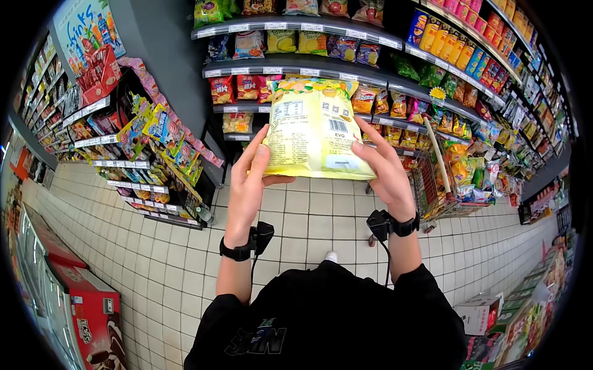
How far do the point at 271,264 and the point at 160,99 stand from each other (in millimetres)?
1341

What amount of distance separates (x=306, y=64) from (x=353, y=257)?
143.6cm

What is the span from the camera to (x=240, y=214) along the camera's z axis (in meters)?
0.27

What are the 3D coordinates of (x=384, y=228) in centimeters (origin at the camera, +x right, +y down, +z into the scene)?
(15.8, 7.6, 29.8)

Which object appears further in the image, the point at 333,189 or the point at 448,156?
the point at 333,189

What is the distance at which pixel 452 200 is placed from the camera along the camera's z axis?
2.093 feet

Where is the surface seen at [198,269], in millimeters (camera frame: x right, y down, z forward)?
(-801, 728, 1365)

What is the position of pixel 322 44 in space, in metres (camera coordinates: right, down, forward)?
(0.158, -0.751, 0.815)

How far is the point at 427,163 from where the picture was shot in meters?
1.02

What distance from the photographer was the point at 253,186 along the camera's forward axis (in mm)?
259

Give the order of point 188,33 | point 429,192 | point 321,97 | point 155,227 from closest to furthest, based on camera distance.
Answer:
point 321,97 < point 188,33 < point 429,192 < point 155,227

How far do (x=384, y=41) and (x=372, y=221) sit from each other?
80.6 centimetres

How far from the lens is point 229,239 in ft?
0.94

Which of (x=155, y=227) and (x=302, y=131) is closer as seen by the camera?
(x=302, y=131)

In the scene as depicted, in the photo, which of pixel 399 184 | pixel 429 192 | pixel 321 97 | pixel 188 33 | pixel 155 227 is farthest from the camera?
pixel 155 227

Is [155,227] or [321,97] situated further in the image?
[155,227]

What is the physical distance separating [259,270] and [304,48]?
1525mm

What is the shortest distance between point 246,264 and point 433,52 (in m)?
1.15

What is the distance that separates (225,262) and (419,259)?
398 millimetres

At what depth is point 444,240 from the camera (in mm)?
1502

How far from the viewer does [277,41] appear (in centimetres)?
80.5

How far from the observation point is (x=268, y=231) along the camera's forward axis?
1.121 feet

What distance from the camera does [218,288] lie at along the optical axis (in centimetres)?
33.3
